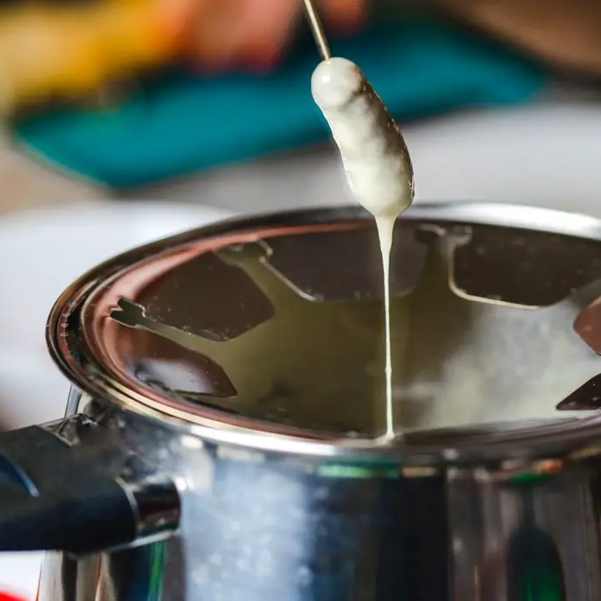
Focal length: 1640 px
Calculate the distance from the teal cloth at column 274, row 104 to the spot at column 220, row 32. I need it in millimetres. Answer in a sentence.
The teal cloth at column 274, row 104 and the spot at column 220, row 32 are 48 mm apart.

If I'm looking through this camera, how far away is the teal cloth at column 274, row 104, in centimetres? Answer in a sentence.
Relative to the camera, the teal cloth at column 274, row 104 sits at a depth of 70.2 cm.

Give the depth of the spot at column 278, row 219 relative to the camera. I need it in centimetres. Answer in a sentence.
In camera coordinates, the spot at column 278, row 219 has a depth of 46.3 cm.

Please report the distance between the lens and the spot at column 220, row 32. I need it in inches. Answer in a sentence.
The camera sees the spot at column 220, row 32 at a depth of 28.5 in.

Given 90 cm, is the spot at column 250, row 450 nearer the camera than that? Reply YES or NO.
YES

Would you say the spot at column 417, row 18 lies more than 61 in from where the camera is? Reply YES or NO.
NO

